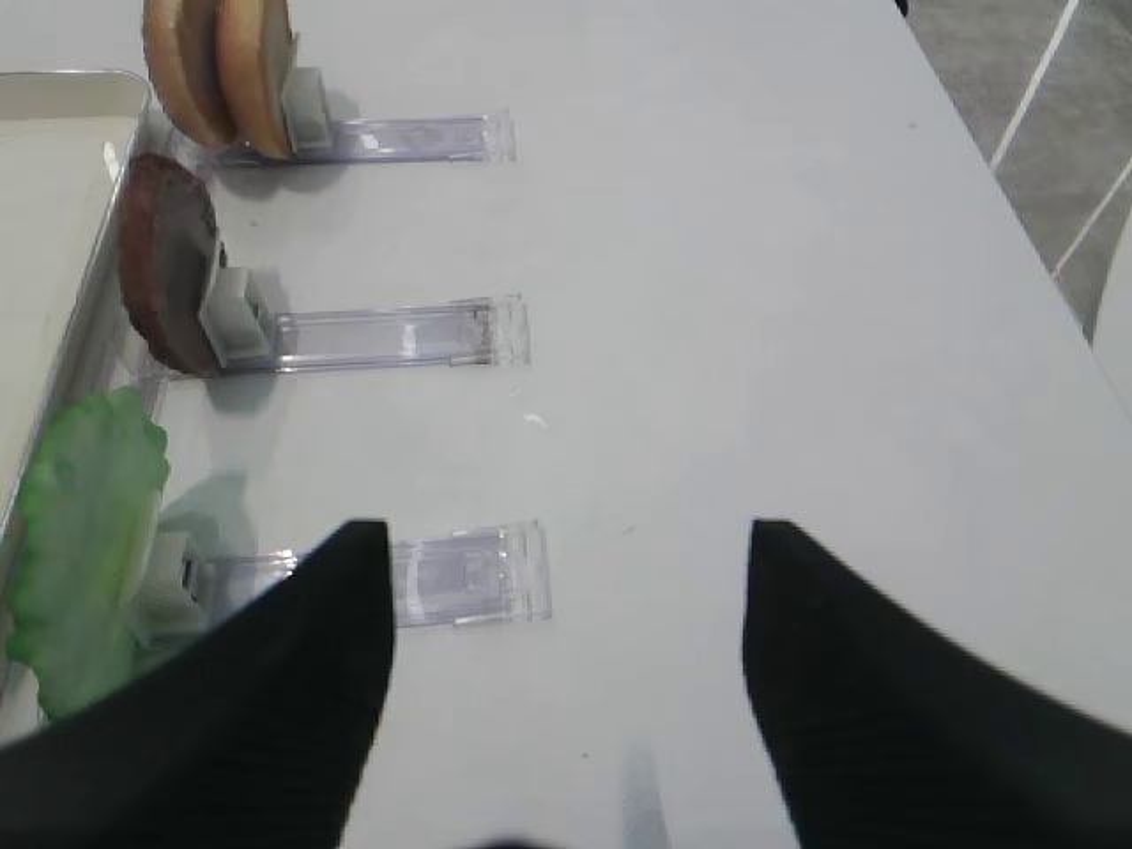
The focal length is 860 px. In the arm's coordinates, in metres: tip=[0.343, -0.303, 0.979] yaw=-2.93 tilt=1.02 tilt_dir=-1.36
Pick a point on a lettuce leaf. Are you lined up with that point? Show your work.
Lettuce leaf: pixel (80, 531)
Spot straight below the gripper: (561, 846)
Offset right in the picture ≈ -0.144 m
Offset up in the picture ≈ 0.070 m
Picture right, in the arm's axes = (cos(yaw), sin(yaw)) = (cos(-2.93), sin(-2.93)) = (-0.978, -0.210)
Picture up, in the arm's axes = (-sin(yaw), cos(yaw)) = (0.210, -0.978)
Move = offset right · picture right + offset up · picture up = -0.144 · (-0.978, -0.210) + 0.070 · (0.210, -0.978) = (0.156, -0.038) m
New position = tip + move = (0.343, -0.303) + (0.156, -0.038) = (0.499, -0.341) m
Length of the move = √(0.156² + (-0.038)²) = 0.161 m
Lined up (within 0.02 m)? 0.161 ≥ 0.02, so no
